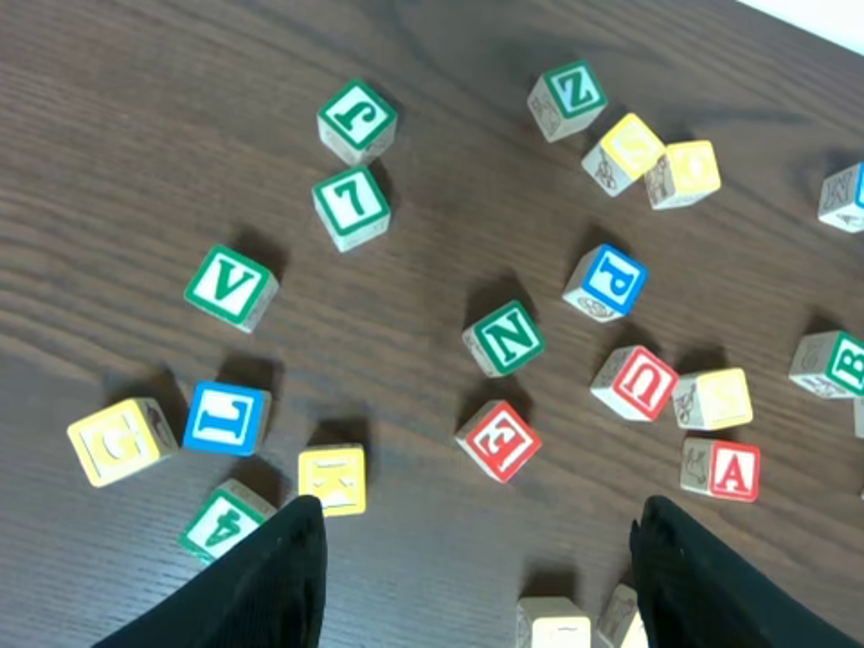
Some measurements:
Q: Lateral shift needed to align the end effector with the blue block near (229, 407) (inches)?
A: The side offset from the fingertips to the blue block near (229, 407) works out to 4.4 inches left.
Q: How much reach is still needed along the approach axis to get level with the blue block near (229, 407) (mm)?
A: Along the gripper's pointing direction, the blue block near (229, 407) lies ahead of the fingertips by 153 millimetres.
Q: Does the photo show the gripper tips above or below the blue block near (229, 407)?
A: In the photo, the gripper tips are below the blue block near (229, 407).
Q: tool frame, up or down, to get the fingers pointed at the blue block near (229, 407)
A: For pointing at the blue block near (229, 407), the required vertical shift in the gripper's frame is down.
